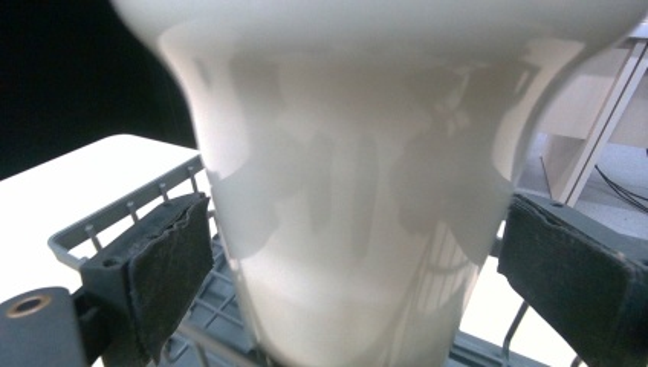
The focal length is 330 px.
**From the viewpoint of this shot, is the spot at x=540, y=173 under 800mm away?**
No

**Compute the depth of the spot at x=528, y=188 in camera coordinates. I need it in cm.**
162.0cm

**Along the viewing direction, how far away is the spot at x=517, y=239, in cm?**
8.3cm

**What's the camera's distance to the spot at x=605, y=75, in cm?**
115.5cm

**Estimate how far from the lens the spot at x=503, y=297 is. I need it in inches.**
9.7in

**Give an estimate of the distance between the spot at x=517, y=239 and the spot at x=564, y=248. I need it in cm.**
1.3cm

